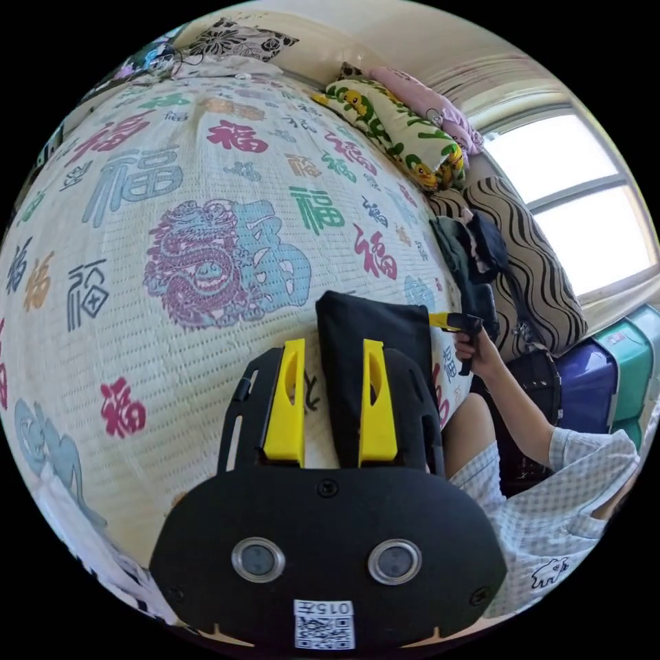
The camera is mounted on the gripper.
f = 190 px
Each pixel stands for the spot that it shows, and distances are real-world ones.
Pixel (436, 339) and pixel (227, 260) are 45.7 cm apart.
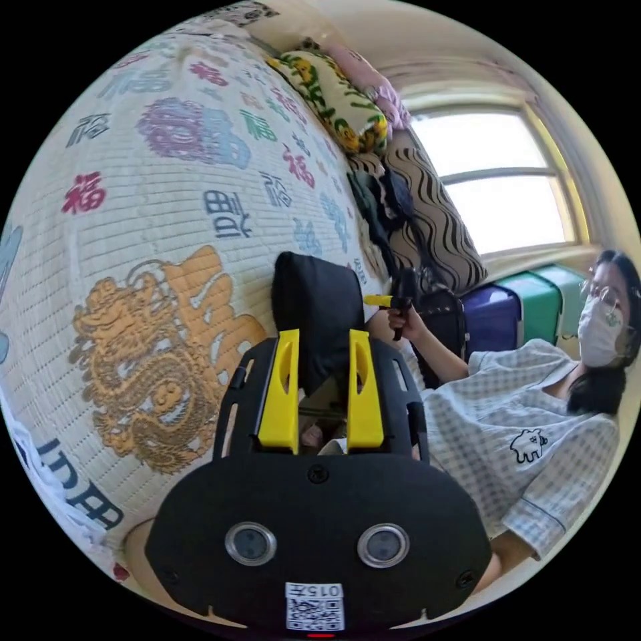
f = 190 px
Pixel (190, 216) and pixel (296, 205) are 22.6 cm apart.
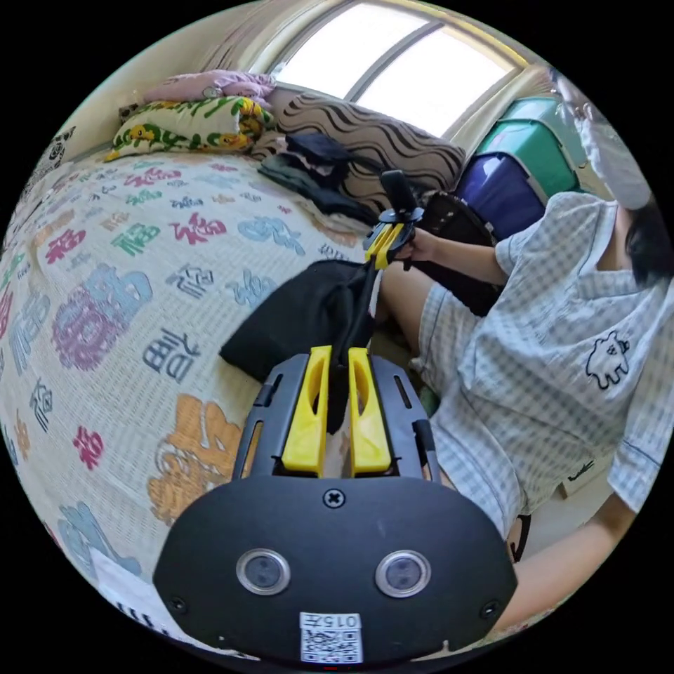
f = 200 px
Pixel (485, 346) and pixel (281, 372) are 36.0 cm apart.
